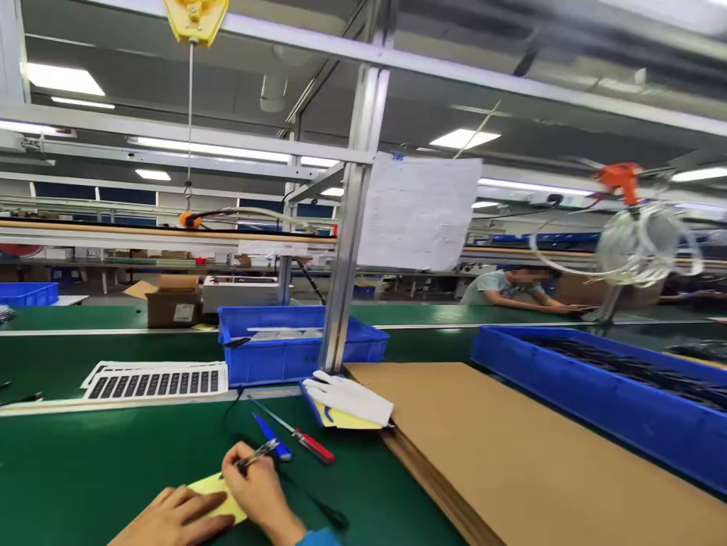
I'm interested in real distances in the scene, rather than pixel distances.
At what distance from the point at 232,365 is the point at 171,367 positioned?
177mm

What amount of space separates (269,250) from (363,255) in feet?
0.632

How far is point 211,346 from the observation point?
3.040ft

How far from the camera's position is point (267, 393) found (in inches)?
21.78

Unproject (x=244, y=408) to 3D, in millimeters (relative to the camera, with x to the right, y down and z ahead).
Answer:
(-246, 405, 480)

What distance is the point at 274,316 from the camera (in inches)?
35.43

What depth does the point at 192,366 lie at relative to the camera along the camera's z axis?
53.3 centimetres

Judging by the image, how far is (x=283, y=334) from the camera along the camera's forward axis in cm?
87.7

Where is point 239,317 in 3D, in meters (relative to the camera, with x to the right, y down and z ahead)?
(-0.432, 0.225, 0.800)

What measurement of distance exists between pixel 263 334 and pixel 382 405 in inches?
19.49

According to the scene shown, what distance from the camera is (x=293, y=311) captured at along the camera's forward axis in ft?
3.170

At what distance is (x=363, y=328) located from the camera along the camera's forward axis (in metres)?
0.855

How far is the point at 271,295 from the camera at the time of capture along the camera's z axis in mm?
1026

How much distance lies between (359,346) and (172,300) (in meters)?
0.759

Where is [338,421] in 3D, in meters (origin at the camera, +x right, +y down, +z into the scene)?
(-0.043, 0.373, 0.476)

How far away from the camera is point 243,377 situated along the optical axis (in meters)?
0.563
